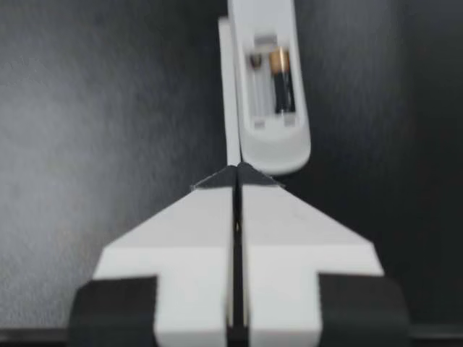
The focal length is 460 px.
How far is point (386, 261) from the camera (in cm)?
30.6
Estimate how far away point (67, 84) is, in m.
0.345
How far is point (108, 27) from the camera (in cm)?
35.3
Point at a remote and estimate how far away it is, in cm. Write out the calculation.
Pixel: (271, 138)
Opposite edges: (237, 88), (302, 83)
Size in pixels = √((302 − 237)² + (88 − 83)²) = 65 px
True size ≈ 4.3 cm
Depth = focal length × true size ÷ size in pixels = 460 × 4.3 ÷ 65 = 30.4 cm
